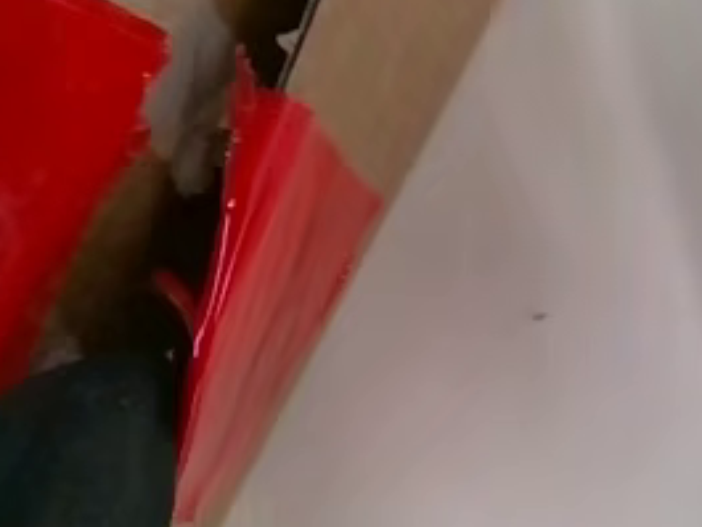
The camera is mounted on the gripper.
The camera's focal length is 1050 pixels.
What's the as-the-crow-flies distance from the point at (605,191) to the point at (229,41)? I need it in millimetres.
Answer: 75mm
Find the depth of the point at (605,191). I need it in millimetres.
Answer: 163mm
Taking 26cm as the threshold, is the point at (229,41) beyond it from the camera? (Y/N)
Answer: N
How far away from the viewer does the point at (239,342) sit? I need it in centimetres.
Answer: 11.1cm
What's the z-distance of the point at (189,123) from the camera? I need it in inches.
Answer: 4.3in
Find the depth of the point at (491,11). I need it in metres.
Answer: 0.173m
